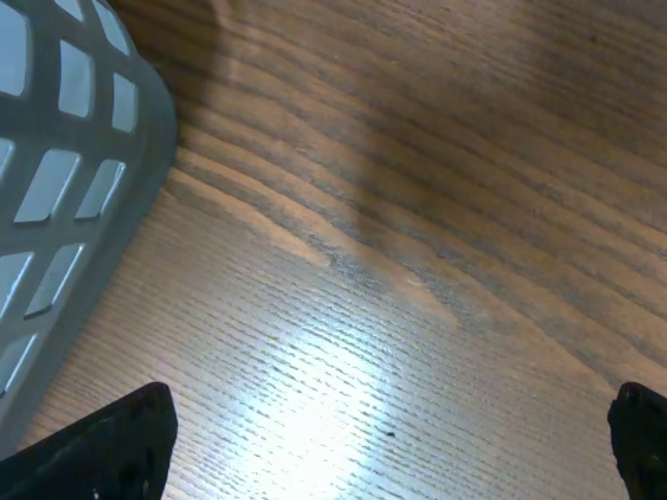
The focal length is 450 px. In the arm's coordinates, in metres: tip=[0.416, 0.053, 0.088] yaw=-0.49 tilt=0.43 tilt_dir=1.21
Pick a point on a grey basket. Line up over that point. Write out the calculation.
Grey basket: at (59, 111)
Spot straight below the gripper: (401, 322)
Error right in the image: about -0.089 m
Error up in the image: about 0.069 m
Image right, in the arm's axes = (cos(yaw), sin(yaw)) = (cos(-0.49), sin(-0.49)) = (0.882, -0.471)
Image up, in the arm's axes = (-sin(yaw), cos(yaw)) = (0.471, 0.882)
Move = error right * image right + error up * image up = -0.089 * (0.882, -0.471) + 0.069 * (0.471, 0.882) = (-0.046, 0.103) m
Target = tip + move = (0.416, 0.053) + (-0.046, 0.103) = (0.370, 0.156) m
Length of the move = sqrt((-0.046)^2 + 0.103^2) = 0.113 m
Lined up before the move (within 0.02 m)? 0.113 >= 0.02, so no
